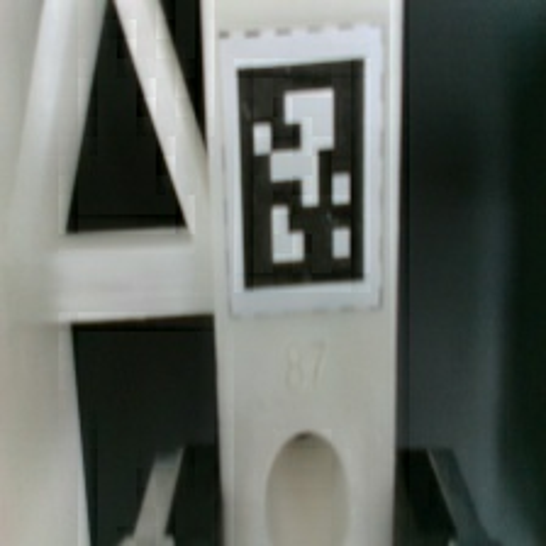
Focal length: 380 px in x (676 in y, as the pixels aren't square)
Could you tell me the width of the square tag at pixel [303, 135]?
2.5 cm.
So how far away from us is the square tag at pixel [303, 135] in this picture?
6.0 cm.
